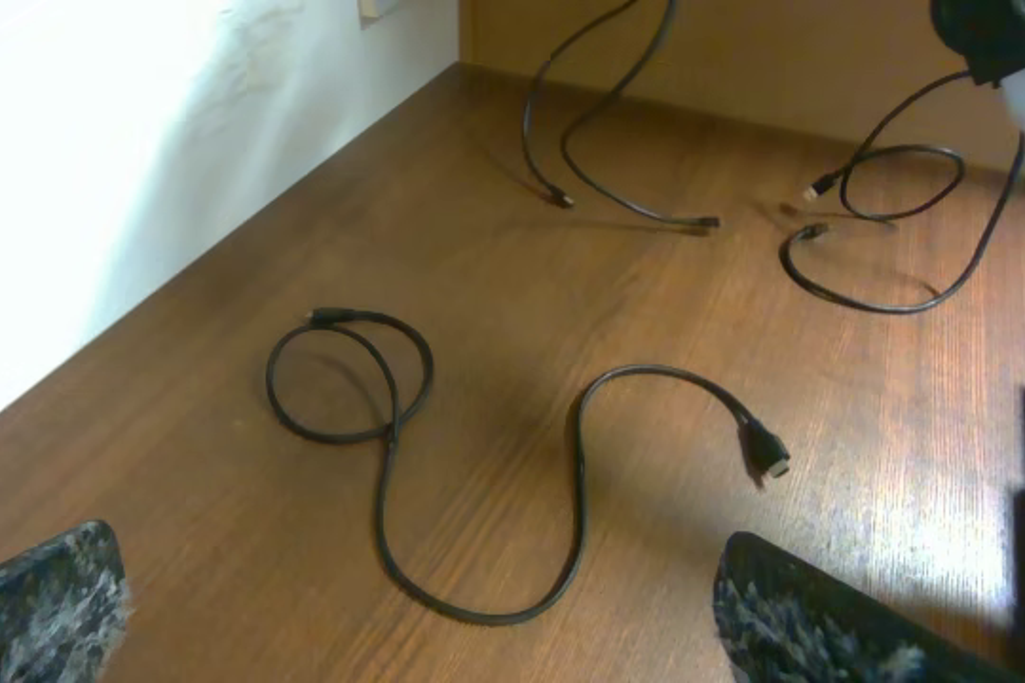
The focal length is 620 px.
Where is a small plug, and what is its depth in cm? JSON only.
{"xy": [767, 456], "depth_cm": 46.1}
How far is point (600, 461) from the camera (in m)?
0.471
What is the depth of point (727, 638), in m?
0.093
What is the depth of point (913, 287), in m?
0.585
